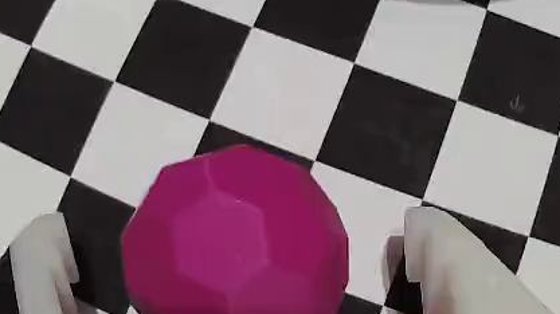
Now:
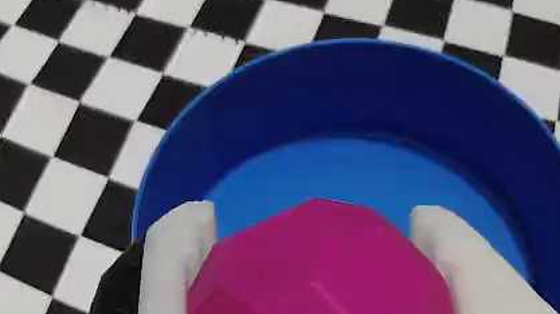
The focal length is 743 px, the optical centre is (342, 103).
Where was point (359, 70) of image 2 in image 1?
out of view
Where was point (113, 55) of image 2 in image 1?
out of view
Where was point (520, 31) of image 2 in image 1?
out of view
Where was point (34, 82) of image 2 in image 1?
out of view
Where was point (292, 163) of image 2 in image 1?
out of view
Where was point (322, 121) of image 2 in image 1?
out of view
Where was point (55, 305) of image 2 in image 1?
out of view
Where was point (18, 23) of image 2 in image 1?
out of view
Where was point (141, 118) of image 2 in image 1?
out of view
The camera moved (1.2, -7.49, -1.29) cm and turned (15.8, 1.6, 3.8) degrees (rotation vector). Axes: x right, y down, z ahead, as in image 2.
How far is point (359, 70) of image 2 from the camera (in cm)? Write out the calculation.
Same point in image 1: out of view, so can't triangulate
Depth ≈ 19.1 cm
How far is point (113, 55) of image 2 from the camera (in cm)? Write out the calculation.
Same point in image 1: out of view, so can't triangulate
Depth ≈ 22.8 cm
